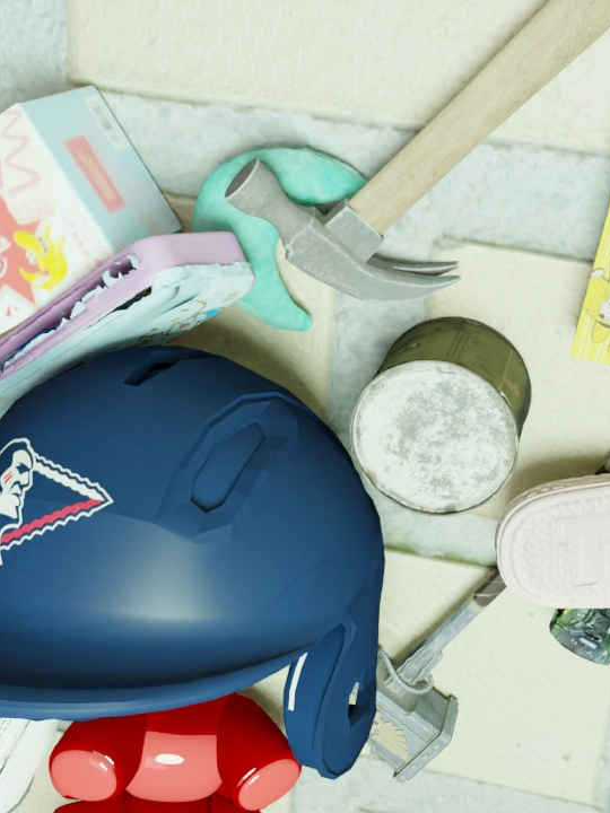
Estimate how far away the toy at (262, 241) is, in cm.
57.1
